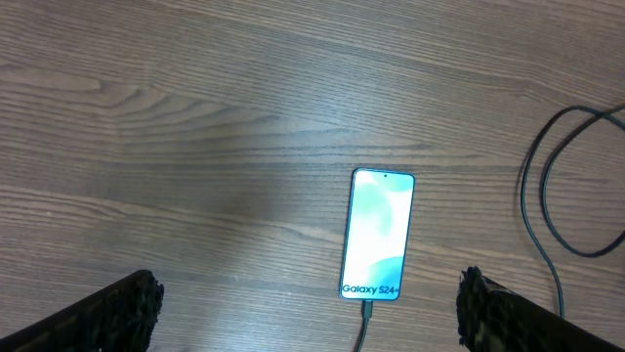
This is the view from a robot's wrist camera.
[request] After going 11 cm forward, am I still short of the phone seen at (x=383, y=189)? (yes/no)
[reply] yes
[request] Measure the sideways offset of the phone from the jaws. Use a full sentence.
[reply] Measured sideways from the fingers, the position of the phone is 8.2 cm right.
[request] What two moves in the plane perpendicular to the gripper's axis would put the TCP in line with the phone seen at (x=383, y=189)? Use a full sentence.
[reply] To center the phone seen at (x=383, y=189) on the tool axis, the gripper moves 8.2 cm right and 10.5 cm down.
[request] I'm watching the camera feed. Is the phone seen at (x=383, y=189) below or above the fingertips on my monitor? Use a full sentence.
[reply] The phone seen at (x=383, y=189) appears above the fingertips in the shot.
